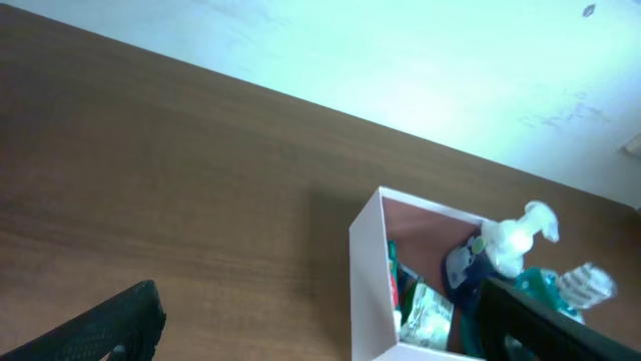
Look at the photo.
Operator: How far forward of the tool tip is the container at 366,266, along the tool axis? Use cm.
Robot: 22.2 cm
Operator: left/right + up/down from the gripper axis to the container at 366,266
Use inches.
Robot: 2.0 in to the right and 7.1 in down
